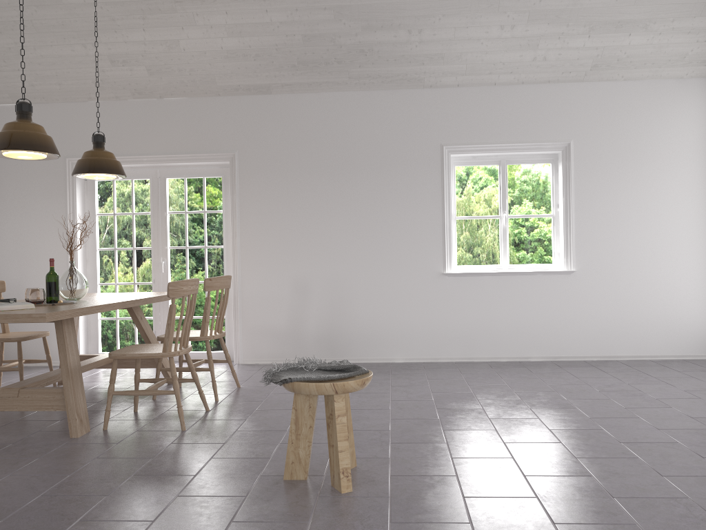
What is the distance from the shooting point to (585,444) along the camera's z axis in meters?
3.23

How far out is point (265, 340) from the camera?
19.7 ft

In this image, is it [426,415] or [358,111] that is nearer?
[426,415]

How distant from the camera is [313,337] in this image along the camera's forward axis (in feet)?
19.6

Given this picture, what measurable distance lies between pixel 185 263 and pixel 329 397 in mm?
3972

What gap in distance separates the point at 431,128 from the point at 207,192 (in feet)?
7.70

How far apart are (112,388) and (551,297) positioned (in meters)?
3.99

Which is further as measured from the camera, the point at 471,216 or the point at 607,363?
the point at 471,216

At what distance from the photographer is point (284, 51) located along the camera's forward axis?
18.3 ft

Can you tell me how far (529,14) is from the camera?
522cm

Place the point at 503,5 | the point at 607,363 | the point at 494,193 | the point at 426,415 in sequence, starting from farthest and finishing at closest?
the point at 494,193 → the point at 607,363 → the point at 503,5 → the point at 426,415

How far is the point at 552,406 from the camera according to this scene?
13.3ft

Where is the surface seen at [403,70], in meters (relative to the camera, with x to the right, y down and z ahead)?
(0.47, -1.82, 5.73)

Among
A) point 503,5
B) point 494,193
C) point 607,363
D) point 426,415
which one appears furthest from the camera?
point 494,193

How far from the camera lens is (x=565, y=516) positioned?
2.33 meters

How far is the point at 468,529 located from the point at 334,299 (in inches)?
151

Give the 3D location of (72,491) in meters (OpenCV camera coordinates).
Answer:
(-1.24, 1.00, 2.71)

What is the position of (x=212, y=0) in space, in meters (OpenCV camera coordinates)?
(-1.19, -2.24, 5.18)

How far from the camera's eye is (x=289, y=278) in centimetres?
599

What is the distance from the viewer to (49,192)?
614cm

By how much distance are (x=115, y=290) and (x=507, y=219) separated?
160 inches

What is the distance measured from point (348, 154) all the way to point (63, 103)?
2.91 metres
